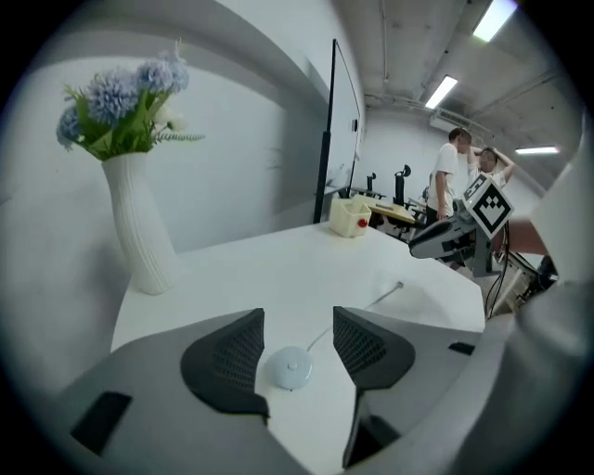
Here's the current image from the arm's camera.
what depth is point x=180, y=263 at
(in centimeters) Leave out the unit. 27.0
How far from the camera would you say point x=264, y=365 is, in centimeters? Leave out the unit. 13.3
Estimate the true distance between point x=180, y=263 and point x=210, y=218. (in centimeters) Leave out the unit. 30.5
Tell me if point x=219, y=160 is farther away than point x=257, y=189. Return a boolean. False
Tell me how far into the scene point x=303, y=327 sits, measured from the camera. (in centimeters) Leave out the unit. 18.7
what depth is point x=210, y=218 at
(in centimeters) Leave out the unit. 52.5
